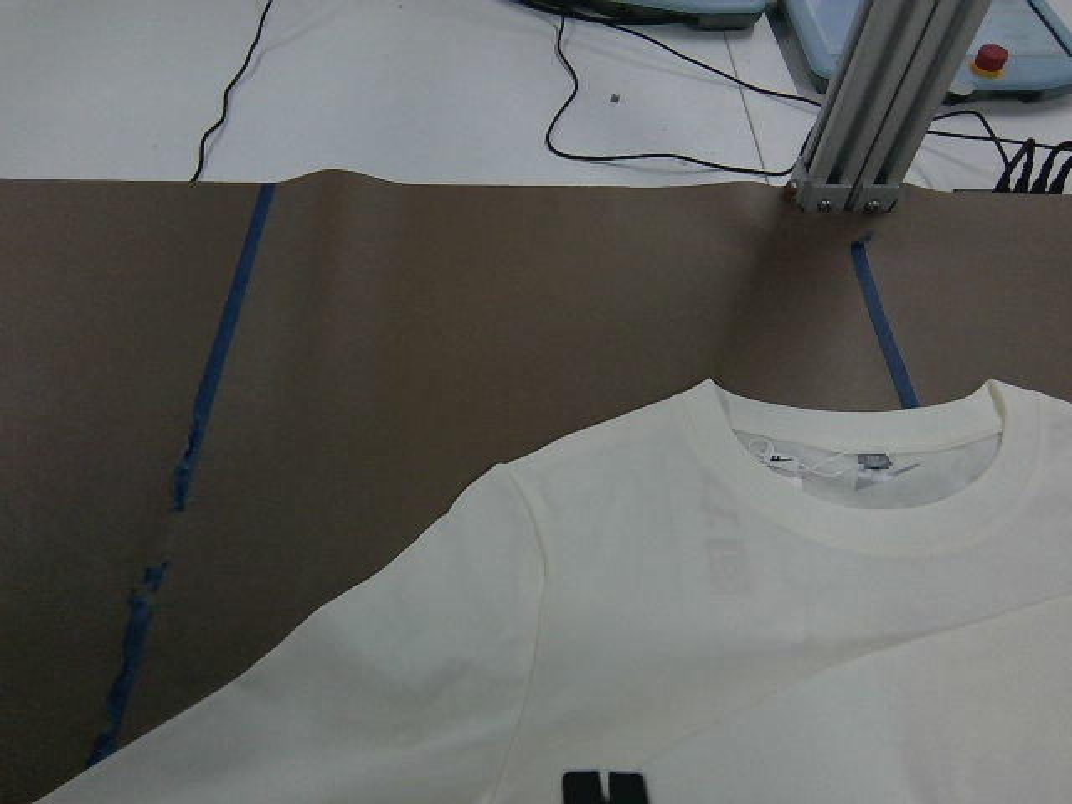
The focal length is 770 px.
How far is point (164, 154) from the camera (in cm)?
72.1
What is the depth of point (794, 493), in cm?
40.4
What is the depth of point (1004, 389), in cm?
44.7
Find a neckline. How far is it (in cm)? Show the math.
Location: (950, 523)
Edge pixels: (711, 469), (1032, 469)
Span in the image = 1032 − 711 = 321 px
Real span ≈ 17.5 cm
Depth = focal length × real span / span in the image = 770 × 17.5 / 321 = 42.0 cm
